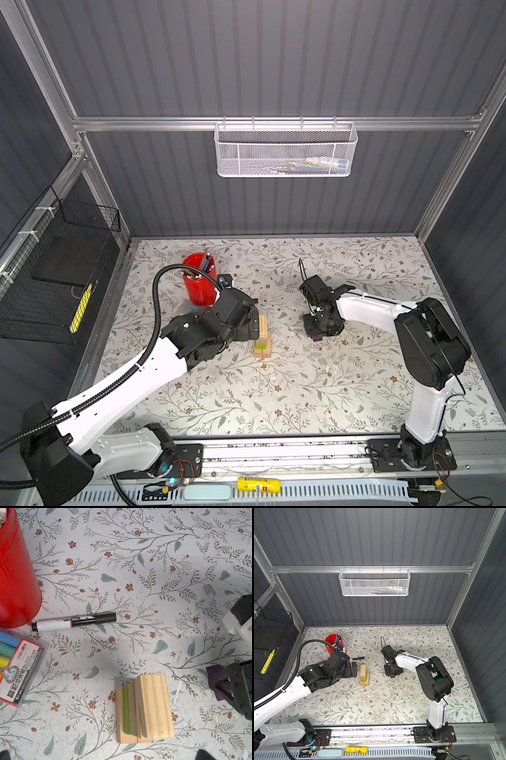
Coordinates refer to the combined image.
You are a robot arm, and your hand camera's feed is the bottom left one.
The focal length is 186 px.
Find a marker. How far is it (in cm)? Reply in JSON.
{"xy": [72, 621], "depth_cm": 31.6}
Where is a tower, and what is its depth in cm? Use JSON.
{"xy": [145, 707], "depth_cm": 19.0}
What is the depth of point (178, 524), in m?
0.429
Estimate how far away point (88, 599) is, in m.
0.348
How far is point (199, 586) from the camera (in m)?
0.387
